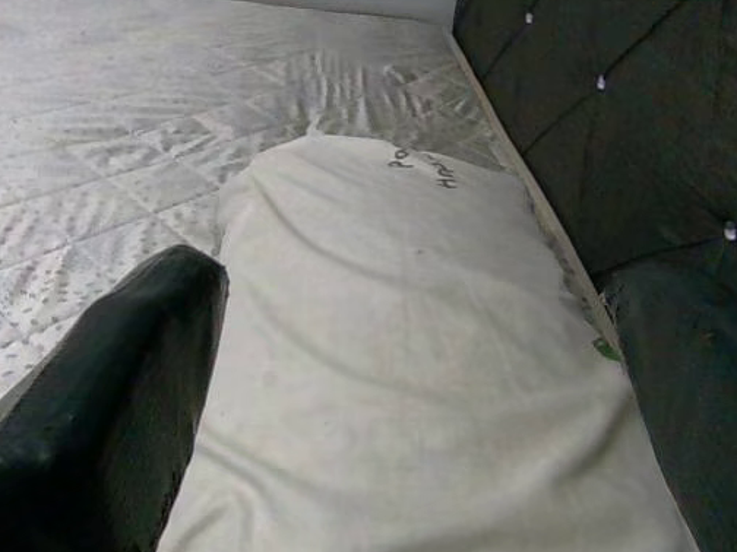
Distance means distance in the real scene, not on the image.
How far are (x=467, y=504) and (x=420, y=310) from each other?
135 millimetres

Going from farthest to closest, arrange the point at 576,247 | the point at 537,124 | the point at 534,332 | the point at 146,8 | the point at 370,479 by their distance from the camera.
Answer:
the point at 146,8, the point at 537,124, the point at 576,247, the point at 534,332, the point at 370,479

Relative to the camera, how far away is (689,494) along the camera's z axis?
8.1 cm

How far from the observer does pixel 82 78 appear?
0.937 meters

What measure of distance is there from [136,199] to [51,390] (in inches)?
28.41

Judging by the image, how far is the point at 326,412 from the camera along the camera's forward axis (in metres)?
0.349

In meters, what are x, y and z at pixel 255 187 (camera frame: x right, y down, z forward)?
(-0.113, -0.089, 0.585)

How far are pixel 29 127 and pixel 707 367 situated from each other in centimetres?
92.1

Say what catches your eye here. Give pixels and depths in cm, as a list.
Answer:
- pillow (401, 403): 35.1 cm

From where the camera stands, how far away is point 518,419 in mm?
352

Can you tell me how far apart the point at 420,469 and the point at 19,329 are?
0.430 metres

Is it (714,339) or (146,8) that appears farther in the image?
(146,8)

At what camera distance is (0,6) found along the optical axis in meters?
1.100

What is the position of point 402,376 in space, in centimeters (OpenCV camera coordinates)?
(2.1, 6.1, 36.6)

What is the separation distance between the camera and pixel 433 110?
102.8 cm

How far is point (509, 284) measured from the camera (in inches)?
17.38

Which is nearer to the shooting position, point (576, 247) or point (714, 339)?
point (714, 339)

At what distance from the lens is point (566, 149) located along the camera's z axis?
806 mm
